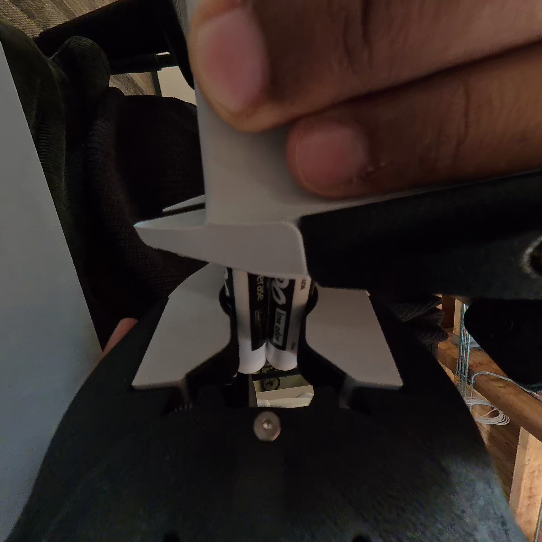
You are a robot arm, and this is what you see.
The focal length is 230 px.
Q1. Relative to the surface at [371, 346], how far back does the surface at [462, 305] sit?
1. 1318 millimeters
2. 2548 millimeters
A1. 2

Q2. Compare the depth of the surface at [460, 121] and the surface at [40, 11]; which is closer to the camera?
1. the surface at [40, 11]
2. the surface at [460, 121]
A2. 2

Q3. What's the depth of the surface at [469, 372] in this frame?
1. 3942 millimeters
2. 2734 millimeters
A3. 2

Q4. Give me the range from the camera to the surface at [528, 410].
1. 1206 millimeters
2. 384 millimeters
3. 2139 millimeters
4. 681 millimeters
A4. 3

